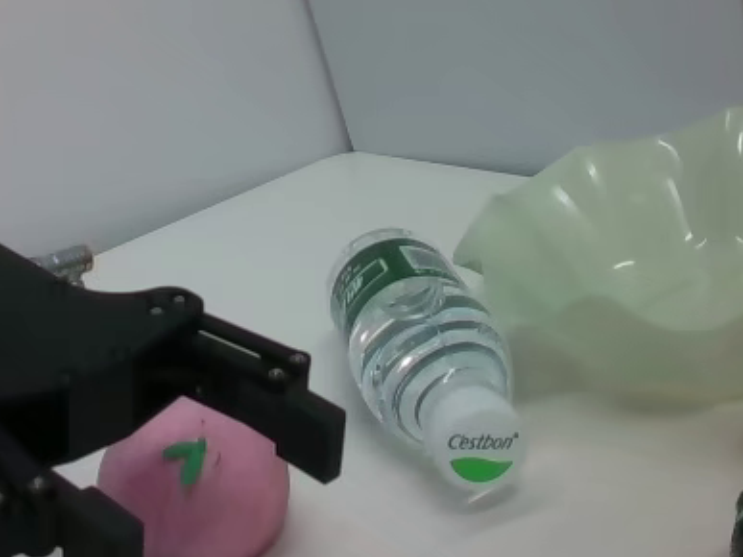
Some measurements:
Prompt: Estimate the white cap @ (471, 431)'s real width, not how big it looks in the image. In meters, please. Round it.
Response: 0.03

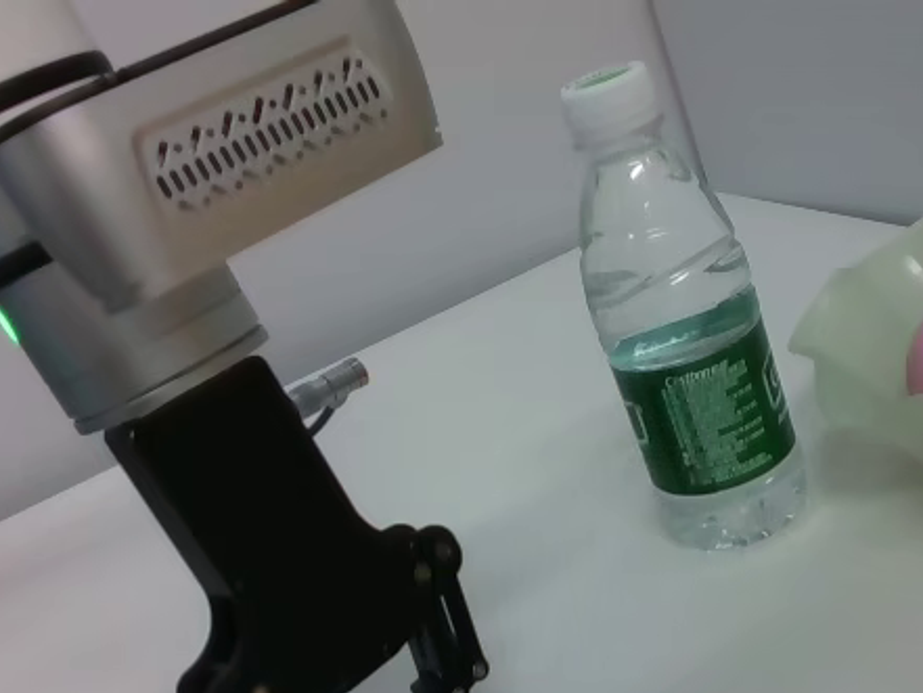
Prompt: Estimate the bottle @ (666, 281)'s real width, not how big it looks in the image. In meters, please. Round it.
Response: 0.06

